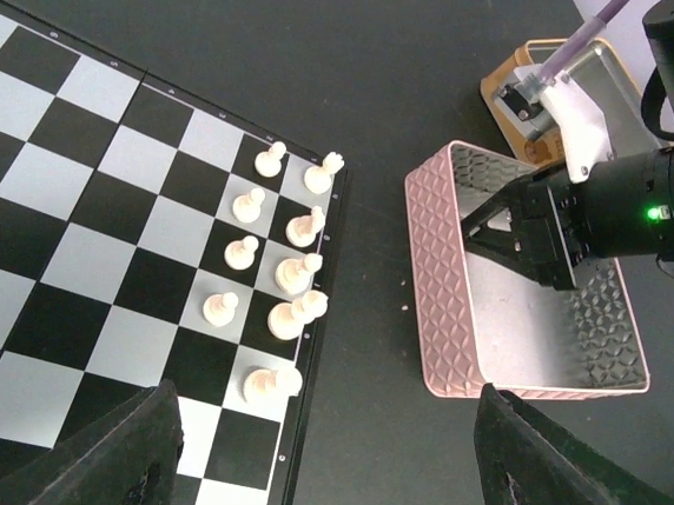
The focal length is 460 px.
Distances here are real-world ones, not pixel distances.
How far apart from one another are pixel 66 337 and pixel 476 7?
20.55 inches

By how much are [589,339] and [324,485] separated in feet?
0.87

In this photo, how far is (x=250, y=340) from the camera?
238mm

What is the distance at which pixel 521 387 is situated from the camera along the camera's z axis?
0.28 m

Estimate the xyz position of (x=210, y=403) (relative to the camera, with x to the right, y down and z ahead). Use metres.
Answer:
(-0.060, 0.071, 0.217)

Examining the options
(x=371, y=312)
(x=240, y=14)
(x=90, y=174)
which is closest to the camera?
(x=90, y=174)

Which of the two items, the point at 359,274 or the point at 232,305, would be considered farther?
the point at 359,274

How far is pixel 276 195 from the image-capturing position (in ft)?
0.91

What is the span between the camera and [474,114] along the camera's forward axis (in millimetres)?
438

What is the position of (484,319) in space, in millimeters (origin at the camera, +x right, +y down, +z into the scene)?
(109, 50, 344)

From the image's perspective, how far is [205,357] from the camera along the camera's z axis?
223mm

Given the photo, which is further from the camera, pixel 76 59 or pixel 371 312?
pixel 371 312

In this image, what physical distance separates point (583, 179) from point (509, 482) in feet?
0.76

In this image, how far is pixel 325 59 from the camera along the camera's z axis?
36.5cm

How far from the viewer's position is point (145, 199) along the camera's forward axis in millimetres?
236

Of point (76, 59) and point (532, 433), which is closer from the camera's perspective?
point (532, 433)

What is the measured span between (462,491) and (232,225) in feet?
0.70

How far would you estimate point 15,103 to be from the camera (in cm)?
22.1

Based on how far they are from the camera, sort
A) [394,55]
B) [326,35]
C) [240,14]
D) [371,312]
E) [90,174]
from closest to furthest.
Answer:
[90,174], [371,312], [240,14], [326,35], [394,55]

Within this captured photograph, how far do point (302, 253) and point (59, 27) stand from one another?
0.18m

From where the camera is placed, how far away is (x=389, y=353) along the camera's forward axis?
0.973 feet

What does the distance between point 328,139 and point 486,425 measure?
274 mm

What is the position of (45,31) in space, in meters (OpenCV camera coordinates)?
(-0.156, -0.119, 0.242)
